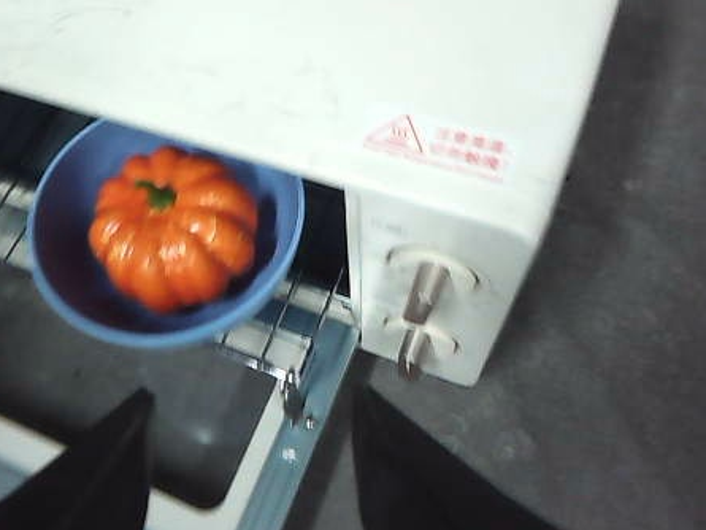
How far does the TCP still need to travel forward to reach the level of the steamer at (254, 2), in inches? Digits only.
7.9
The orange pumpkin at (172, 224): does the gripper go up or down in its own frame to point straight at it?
down
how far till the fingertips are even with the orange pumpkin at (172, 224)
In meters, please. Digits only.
0.201
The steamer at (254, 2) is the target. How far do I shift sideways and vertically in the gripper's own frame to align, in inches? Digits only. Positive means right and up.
[0.1, 2.2]
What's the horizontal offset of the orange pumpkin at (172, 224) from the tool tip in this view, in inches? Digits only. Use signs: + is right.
-1.4
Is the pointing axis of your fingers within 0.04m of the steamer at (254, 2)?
No.
